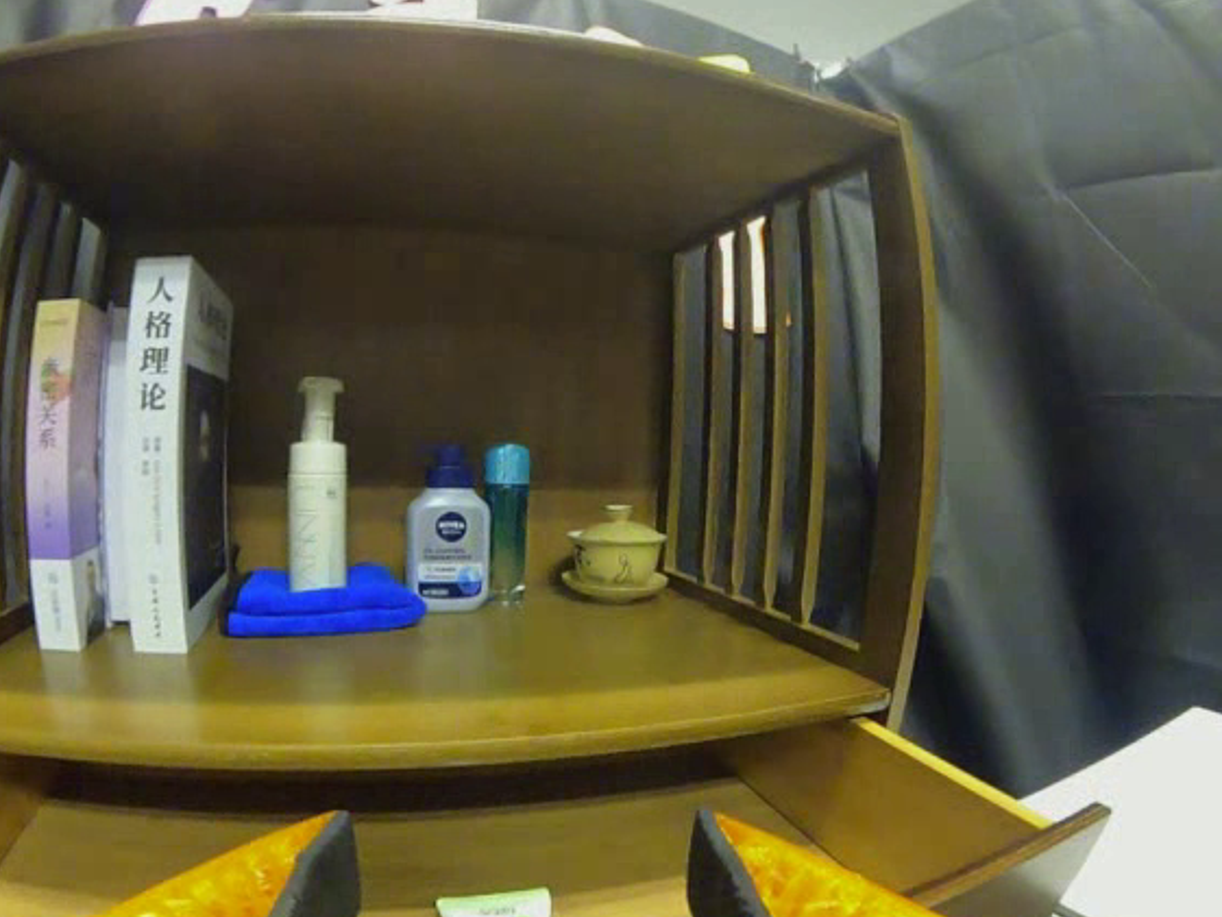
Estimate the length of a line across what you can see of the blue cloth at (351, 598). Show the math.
Real size: about 12.4 cm
Endpoints: (232, 606), (417, 594)
Apparent size = sqrt((417 - 232)^2 + (606 - 594)^2) = 185 px
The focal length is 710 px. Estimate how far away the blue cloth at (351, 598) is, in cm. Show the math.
Distance = focal length * real size / apparent size = 710 * 12.4 / 185 = 47.6 cm
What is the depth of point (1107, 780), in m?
0.431
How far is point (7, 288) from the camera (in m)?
0.332
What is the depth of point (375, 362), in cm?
59.6
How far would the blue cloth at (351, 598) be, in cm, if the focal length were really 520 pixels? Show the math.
Distance = focal length * real size / apparent size = 520 * 12.4 / 185 = 34.9 cm
